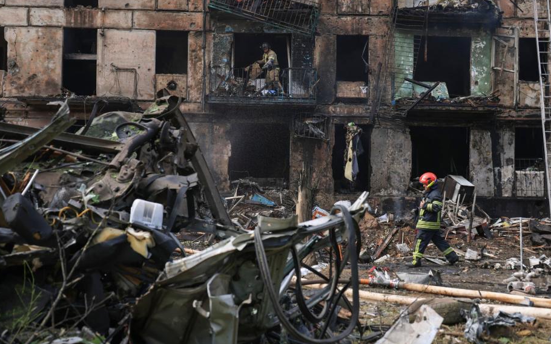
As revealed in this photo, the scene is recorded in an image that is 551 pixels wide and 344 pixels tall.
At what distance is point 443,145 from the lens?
70.3ft

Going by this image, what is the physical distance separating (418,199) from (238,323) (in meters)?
15.8

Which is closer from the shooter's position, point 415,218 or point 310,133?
point 415,218

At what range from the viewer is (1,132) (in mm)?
5298

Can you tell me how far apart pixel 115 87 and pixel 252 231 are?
641 inches

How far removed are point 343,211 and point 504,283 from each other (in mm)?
6429

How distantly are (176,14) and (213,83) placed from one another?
9.46ft

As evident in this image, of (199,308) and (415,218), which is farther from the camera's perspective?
(415,218)

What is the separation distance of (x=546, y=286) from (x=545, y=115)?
39.1ft

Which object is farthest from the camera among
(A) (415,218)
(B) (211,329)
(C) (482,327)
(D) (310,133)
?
(D) (310,133)

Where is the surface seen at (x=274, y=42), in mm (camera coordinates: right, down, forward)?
(-35, -4934, 20500)

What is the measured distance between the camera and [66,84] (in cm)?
2068

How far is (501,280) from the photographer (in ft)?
31.9

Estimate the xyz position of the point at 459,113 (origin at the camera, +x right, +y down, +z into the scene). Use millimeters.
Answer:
(6290, -1983, 18456)

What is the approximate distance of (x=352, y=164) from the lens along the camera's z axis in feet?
58.2

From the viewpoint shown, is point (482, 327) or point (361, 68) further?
point (361, 68)

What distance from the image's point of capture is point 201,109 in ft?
62.1

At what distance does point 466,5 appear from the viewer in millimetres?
18354

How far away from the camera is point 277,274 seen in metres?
4.00

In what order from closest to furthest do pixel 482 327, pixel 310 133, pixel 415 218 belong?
pixel 482 327 < pixel 415 218 < pixel 310 133

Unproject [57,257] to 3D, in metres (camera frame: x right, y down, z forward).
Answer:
(-1.63, 0.64, 4.03)

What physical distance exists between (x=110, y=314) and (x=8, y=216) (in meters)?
1.12

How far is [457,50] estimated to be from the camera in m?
20.7
